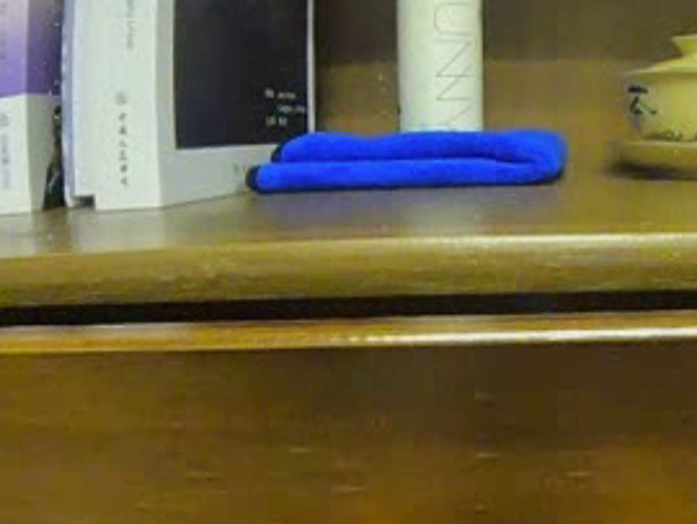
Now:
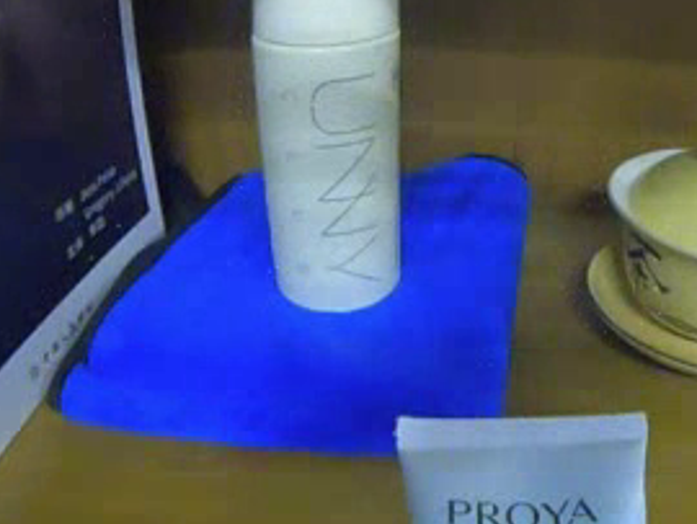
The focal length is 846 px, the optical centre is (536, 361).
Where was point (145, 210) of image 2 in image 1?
[307, 123]
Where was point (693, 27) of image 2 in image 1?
[658, 35]
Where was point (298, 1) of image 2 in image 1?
out of view
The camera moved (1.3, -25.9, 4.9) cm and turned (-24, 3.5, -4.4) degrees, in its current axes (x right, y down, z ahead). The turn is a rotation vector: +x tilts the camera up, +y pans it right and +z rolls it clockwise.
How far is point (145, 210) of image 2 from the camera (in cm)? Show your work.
In image 1: (307, 123)
Lens distortion: too large to triangulate
Depth ~ 29.2 cm
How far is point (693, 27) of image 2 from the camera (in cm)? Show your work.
In image 1: (658, 35)
Lens distortion: too large to triangulate
Depth ~ 31.4 cm
